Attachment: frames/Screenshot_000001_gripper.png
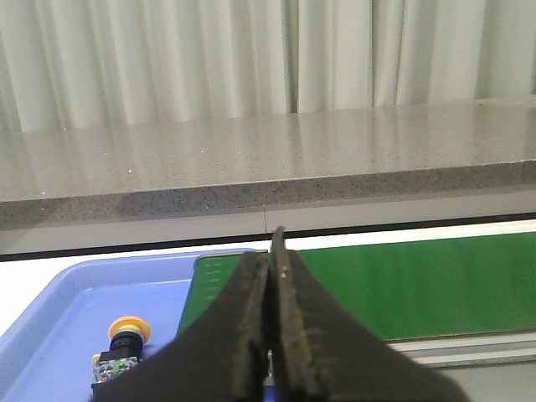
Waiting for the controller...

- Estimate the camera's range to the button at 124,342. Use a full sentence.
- Seen from the camera, the button at 124,342 lies at a depth of 382 millimeters.
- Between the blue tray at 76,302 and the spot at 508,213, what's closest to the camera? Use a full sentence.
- Of the blue tray at 76,302 and the spot at 508,213, the lower depth value goes to the blue tray at 76,302.
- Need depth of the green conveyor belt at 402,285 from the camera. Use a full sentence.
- The estimated depth of the green conveyor belt at 402,285 from the camera is 363 millimeters.
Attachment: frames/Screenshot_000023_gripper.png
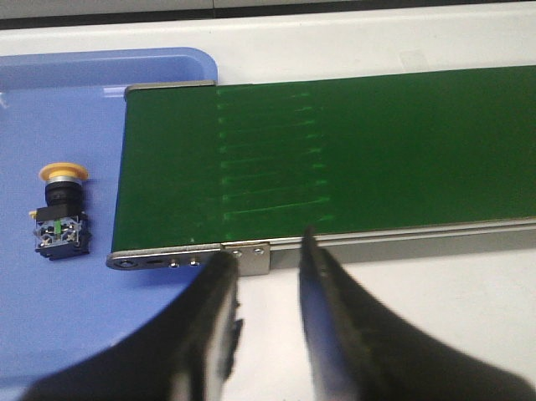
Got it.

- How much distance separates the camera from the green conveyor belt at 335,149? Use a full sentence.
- The distance between the lens and the green conveyor belt at 335,149 is 327 millimeters.
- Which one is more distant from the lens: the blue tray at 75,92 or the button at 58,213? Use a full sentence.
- Depth comparison of the blue tray at 75,92 and the button at 58,213: the farther is the blue tray.
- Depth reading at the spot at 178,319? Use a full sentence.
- In camera coordinates, the spot at 178,319 has a depth of 79 millimeters.
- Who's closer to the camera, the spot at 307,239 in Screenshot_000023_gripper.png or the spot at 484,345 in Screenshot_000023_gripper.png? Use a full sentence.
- Between the spot at 307,239 in Screenshot_000023_gripper.png and the spot at 484,345 in Screenshot_000023_gripper.png, the one more in the foreground is the spot at 307,239 in Screenshot_000023_gripper.png.
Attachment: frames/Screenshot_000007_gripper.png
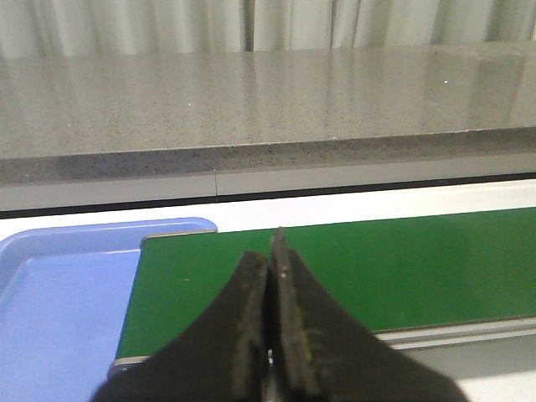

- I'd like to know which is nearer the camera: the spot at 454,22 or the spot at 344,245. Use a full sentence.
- Of the spot at 454,22 and the spot at 344,245, the shallower in depth is the spot at 344,245.
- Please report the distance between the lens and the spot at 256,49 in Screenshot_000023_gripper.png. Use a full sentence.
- From where the picture was taken, the spot at 256,49 in Screenshot_000023_gripper.png is about 481 millimeters away.
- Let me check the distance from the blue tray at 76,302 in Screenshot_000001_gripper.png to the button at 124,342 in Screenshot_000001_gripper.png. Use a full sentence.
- The direct distance between the blue tray at 76,302 in Screenshot_000001_gripper.png and the button at 124,342 in Screenshot_000001_gripper.png works out to 156 millimeters.
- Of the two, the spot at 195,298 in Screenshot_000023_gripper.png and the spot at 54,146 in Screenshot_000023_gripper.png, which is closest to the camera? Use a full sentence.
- Looking at the spot at 195,298 in Screenshot_000023_gripper.png and the spot at 54,146 in Screenshot_000023_gripper.png, what sits nearer the lens is the spot at 195,298 in Screenshot_000023_gripper.png.
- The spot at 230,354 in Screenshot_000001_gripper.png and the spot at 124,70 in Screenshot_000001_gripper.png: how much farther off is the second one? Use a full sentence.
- Along the optical axis, the spot at 124,70 in Screenshot_000001_gripper.png is offset behind the spot at 230,354 in Screenshot_000001_gripper.png by 1072 millimeters.
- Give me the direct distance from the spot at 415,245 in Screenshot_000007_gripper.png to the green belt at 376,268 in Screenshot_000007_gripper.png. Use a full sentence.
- The straight-line distance between the spot at 415,245 in Screenshot_000007_gripper.png and the green belt at 376,268 in Screenshot_000007_gripper.png is 57 millimeters.
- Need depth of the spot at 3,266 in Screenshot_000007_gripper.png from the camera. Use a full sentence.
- The distance from the camera to the spot at 3,266 in Screenshot_000007_gripper.png is 476 millimeters.
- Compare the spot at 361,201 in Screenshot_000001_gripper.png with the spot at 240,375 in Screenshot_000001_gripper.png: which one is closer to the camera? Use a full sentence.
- The spot at 361,201 in Screenshot_000001_gripper.png and the spot at 240,375 in Screenshot_000001_gripper.png differ in depth, and the closer of them is the spot at 240,375 in Screenshot_000001_gripper.png.
